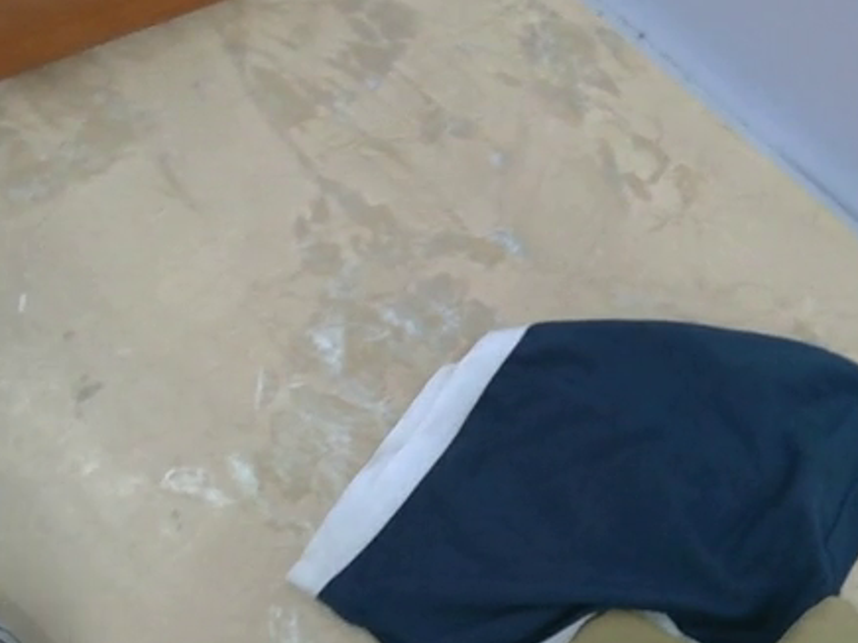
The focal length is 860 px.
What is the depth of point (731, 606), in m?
0.370
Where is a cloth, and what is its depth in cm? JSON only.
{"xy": [626, 465], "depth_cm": 38.8}
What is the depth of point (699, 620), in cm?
37.1
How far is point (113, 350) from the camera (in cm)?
38.4
